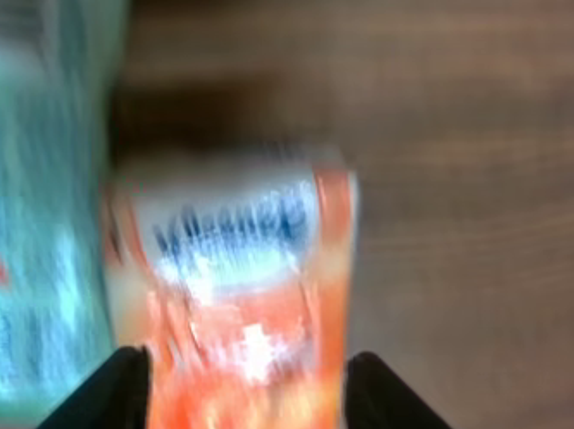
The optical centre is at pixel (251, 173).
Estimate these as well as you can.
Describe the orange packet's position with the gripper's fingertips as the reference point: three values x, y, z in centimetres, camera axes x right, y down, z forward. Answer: [-0.4, -2.5, 1.0]
